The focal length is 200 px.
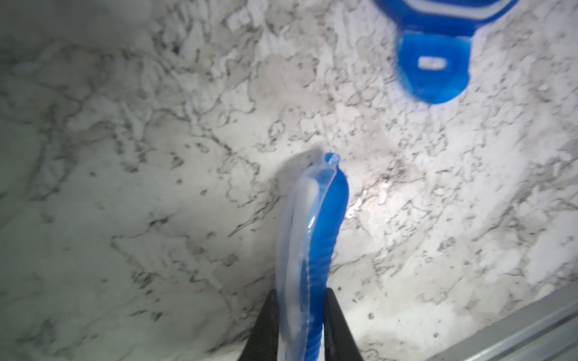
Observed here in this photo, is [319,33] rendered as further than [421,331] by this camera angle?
No

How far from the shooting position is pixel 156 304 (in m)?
0.076

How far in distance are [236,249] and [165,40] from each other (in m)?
0.067

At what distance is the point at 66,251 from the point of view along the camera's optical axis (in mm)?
66

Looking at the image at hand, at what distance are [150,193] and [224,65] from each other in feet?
0.151

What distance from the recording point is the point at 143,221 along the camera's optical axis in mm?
68

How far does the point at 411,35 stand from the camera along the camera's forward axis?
0.236 feet

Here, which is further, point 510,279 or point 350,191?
point 510,279

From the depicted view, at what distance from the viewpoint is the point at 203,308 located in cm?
7.9

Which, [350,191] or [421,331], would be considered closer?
[350,191]

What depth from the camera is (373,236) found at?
3.51 inches

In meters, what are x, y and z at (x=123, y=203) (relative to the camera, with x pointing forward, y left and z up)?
(0.066, 0.056, -0.006)

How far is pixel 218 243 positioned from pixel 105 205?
3.7 centimetres

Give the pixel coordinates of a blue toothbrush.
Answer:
(325,224)

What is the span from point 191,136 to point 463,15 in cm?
10.3

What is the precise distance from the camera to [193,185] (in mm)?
69

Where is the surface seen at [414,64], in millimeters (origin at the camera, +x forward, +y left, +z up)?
(74, -44, 41)

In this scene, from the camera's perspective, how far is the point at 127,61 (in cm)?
5.8
